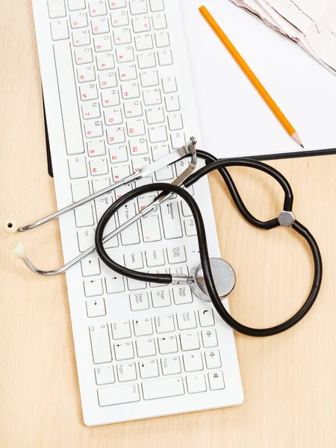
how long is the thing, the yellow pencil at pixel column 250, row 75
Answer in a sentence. Tip to tip, the yellow pencil at pixel column 250, row 75 measures about 6.8 inches.
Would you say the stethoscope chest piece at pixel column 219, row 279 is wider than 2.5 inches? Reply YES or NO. NO
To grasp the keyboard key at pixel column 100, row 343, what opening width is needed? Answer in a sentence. The estimated width of the keyboard key at pixel column 100, row 343 is 0.6 inches.
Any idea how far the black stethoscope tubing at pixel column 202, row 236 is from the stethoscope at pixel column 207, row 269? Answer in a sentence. The 3D distance between the black stethoscope tubing at pixel column 202, row 236 and the stethoscope at pixel column 207, row 269 comes to 1.2 inches.
